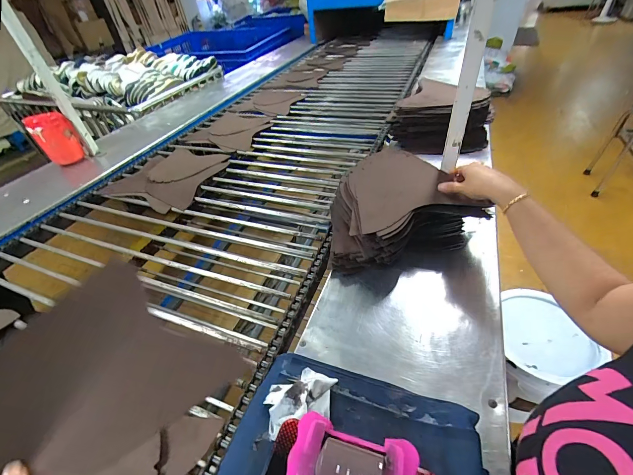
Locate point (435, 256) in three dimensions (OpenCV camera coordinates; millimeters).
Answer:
(235, 37, 582)

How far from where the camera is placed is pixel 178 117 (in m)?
1.421

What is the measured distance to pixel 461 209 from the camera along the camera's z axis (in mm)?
545

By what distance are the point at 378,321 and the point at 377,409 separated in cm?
13.8

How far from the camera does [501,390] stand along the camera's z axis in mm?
396

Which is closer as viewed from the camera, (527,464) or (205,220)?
(527,464)

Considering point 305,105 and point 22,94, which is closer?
point 305,105

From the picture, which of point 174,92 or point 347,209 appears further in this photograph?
point 174,92

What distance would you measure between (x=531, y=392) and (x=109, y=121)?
2.018 metres

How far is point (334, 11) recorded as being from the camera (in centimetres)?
198.8

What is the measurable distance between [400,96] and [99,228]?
1.270 m

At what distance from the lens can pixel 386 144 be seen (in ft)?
3.518

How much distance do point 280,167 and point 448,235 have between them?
56.5 cm

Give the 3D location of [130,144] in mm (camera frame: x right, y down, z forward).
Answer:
(-776, -388, 1222)

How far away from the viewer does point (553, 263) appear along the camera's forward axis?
40.8 cm

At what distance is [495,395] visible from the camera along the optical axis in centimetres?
39.4

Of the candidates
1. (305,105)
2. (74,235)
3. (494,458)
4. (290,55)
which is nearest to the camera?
(494,458)

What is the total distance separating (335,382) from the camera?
0.419 m

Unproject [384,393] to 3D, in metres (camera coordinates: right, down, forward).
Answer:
(0.094, 0.217, 0.407)

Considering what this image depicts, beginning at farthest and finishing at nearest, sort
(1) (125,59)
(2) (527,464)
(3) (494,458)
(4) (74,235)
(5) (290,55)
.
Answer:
1. (5) (290,55)
2. (1) (125,59)
3. (4) (74,235)
4. (3) (494,458)
5. (2) (527,464)

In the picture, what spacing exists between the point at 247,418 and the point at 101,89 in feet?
6.019

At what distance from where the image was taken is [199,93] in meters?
1.642

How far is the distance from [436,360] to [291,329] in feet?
0.788
